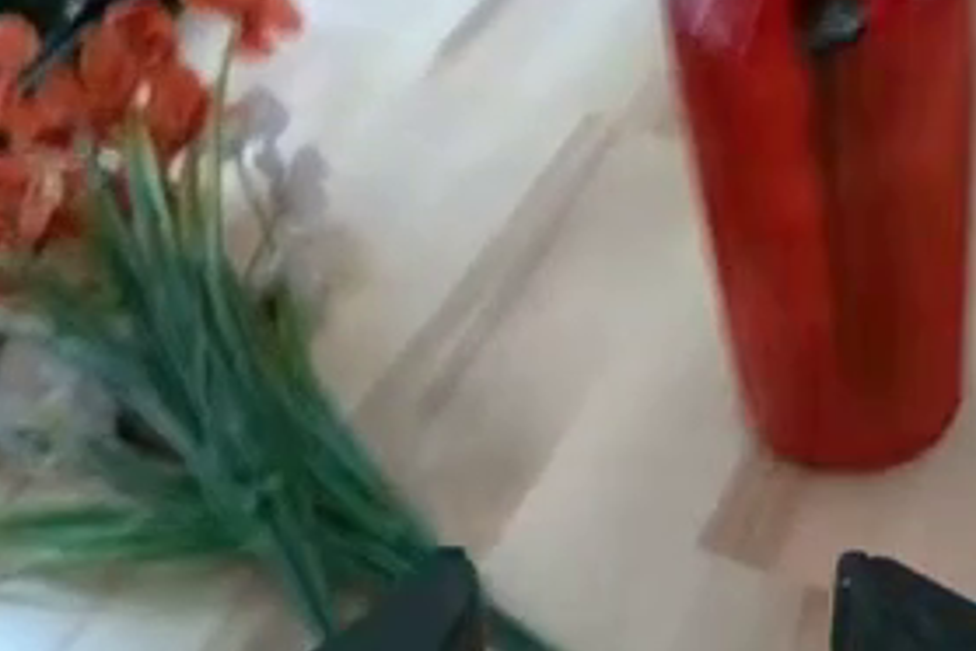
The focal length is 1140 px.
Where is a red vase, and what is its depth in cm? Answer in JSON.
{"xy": [816, 12], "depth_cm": 18.1}
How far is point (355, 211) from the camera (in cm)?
35.4
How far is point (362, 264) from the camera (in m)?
0.337
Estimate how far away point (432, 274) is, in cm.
32.7
